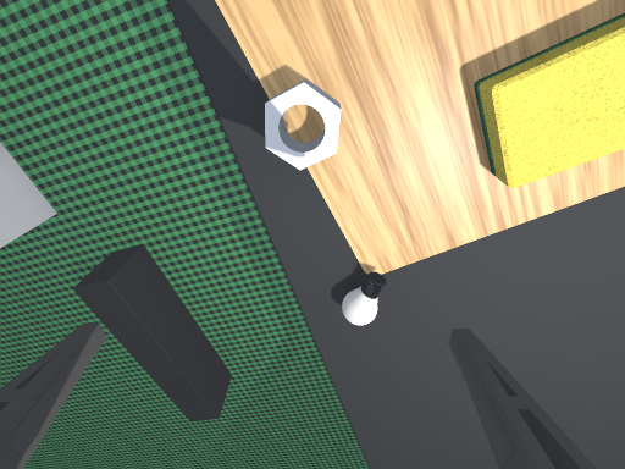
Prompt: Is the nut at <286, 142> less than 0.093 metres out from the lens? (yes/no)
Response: No.

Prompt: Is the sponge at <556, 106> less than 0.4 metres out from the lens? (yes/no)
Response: Yes.

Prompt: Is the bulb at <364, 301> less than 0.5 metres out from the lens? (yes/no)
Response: Yes.

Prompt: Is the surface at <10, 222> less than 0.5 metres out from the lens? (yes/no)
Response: No.

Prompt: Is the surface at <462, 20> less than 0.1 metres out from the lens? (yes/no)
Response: No.

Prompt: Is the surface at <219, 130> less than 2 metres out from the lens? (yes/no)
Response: Yes.

